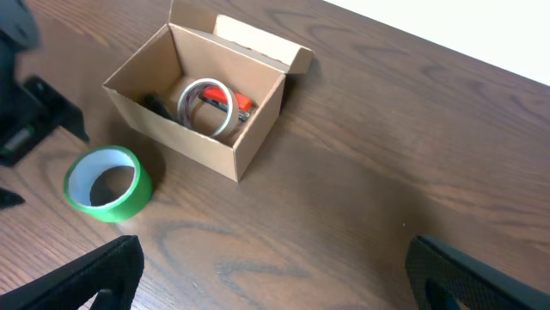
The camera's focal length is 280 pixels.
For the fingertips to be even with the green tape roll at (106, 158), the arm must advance 10.3 inches.
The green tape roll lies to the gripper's left.
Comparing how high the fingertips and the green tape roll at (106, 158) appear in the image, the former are lower.
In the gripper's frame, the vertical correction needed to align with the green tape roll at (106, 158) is 3.5 inches down.
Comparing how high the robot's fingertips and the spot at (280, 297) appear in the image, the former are higher.
